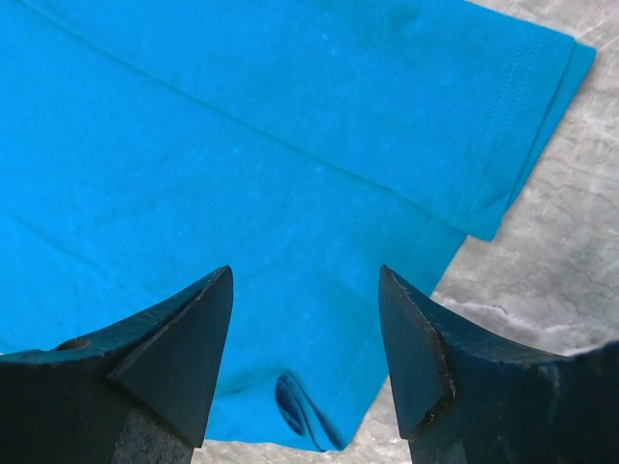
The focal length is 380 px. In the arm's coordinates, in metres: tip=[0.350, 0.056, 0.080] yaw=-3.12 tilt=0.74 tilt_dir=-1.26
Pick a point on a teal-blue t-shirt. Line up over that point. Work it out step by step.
Teal-blue t-shirt: at (304, 144)
Going straight down, the gripper lands at: (340, 242)
Offset right in the picture ~ -0.021 m
Offset up in the picture ~ 0.054 m
Picture right, in the arm's axes = (cos(yaw), sin(yaw)) = (cos(-3.12), sin(-3.12)) = (-1.000, -0.022)
Picture up, in the arm's axes = (-sin(yaw), cos(yaw)) = (0.022, -1.000)
Move = offset right * picture right + offset up * picture up = -0.021 * (-1.000, -0.022) + 0.054 * (0.022, -1.000) = (0.022, -0.054) m
New position = tip + move = (0.350, 0.056) + (0.022, -0.054) = (0.372, 0.002) m
Distance to move = sqrt(0.022**2 + (-0.054)**2) = 0.058 m
Already lined up (within 0.02 m)? 0.058 >= 0.02, so no
